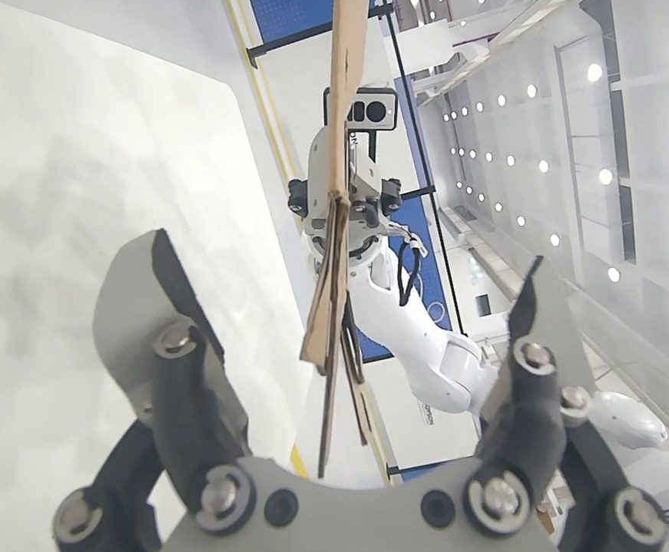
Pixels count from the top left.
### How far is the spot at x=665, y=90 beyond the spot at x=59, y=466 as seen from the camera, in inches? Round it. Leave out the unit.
107

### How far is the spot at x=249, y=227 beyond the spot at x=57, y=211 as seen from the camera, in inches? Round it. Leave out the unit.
14

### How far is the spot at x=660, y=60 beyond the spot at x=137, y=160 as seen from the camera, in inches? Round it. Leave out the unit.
99

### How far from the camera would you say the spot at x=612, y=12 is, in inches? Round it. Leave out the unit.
126

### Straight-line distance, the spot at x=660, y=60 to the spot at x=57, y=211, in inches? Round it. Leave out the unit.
180

